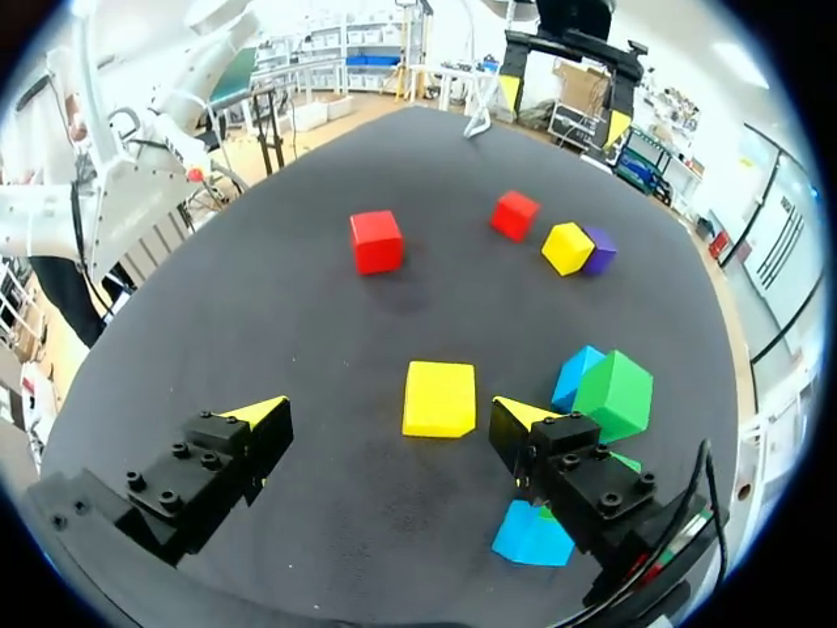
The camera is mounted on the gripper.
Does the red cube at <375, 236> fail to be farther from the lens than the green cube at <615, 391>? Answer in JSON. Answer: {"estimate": "no"}
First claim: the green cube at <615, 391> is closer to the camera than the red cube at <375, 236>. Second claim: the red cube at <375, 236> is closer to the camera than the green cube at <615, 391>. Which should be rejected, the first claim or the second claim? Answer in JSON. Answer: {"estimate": "the second claim"}
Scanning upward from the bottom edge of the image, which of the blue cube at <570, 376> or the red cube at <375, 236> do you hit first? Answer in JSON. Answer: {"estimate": "the blue cube"}
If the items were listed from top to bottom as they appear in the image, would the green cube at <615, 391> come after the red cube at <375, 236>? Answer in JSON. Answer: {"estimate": "yes"}
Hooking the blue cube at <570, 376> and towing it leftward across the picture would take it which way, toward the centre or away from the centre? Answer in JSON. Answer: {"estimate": "toward the centre"}
